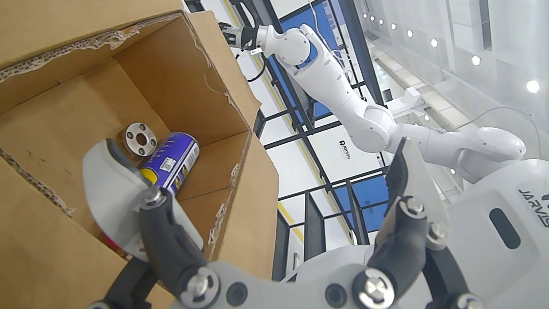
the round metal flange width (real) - 53 mm
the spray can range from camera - 345 mm
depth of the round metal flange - 333 mm
